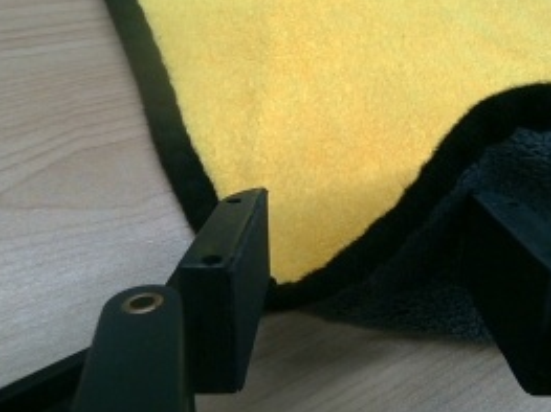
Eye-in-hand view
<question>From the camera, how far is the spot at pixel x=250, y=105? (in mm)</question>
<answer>Looks like 153 mm.</answer>
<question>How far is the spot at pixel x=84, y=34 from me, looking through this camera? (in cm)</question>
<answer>Estimated at 16.1 cm.</answer>
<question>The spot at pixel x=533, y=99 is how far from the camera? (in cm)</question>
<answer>9.9 cm from the camera.</answer>
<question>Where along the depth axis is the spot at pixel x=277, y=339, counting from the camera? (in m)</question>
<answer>Looks like 0.120 m.</answer>
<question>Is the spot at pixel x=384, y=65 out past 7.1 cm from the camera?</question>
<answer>yes</answer>
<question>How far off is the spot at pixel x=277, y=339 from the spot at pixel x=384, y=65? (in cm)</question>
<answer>Roughly 11.3 cm.</answer>
